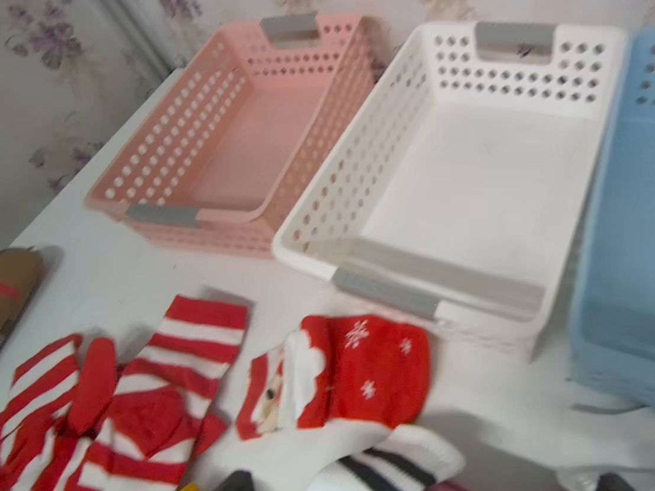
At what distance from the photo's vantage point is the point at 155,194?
51.2cm

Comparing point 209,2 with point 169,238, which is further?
point 209,2

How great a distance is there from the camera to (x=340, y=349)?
33.2cm

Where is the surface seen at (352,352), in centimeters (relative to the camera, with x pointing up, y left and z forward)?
(-8.1, -2.3, 32.2)

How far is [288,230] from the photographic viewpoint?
0.331 meters

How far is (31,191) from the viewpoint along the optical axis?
699 millimetres

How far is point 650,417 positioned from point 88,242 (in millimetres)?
612

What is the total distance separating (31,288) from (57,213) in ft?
0.415

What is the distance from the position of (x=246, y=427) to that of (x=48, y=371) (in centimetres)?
21.9

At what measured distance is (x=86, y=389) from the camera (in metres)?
0.383

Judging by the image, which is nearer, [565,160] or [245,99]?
[565,160]

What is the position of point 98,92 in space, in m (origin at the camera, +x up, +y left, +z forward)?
(0.223, 0.348, 0.744)

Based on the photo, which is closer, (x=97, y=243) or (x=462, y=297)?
(x=462, y=297)

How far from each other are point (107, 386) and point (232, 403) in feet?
0.328

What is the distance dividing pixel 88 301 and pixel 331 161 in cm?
32.4

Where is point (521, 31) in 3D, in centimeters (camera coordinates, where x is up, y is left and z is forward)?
(19.4, -18.9, 36.5)

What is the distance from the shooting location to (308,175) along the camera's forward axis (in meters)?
0.410

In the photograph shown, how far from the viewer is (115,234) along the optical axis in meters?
0.556

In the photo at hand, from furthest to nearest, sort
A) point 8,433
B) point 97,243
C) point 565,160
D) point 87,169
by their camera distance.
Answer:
point 87,169, point 97,243, point 8,433, point 565,160

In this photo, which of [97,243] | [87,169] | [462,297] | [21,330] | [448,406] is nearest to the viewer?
[448,406]

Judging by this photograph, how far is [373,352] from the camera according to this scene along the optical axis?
0.316m

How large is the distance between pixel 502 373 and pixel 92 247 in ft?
1.640

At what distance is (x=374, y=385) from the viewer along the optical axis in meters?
0.300
